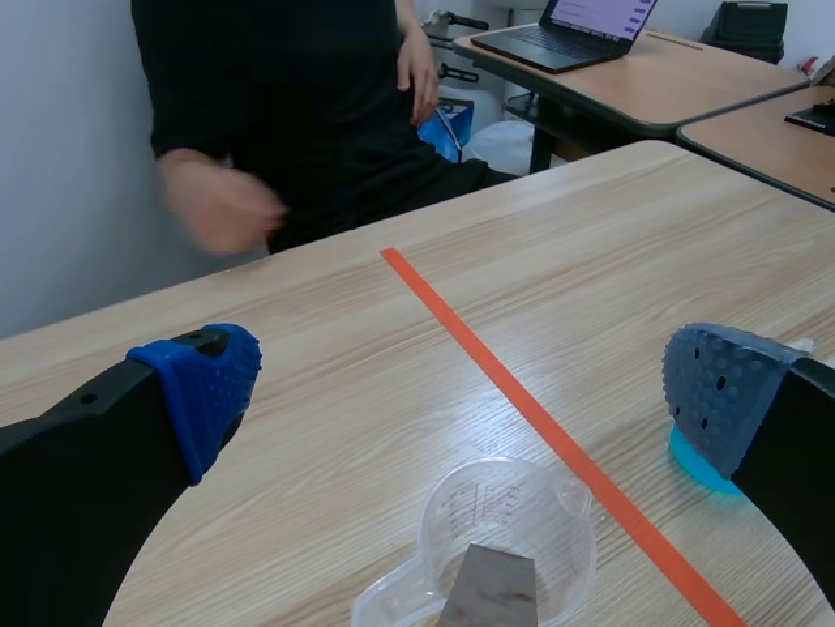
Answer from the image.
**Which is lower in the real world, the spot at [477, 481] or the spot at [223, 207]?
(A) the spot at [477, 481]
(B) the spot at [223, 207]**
(B) the spot at [223, 207]

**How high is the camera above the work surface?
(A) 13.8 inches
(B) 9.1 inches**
(A) 13.8 inches

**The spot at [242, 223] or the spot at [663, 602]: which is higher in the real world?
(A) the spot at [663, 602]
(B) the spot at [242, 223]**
(B) the spot at [242, 223]

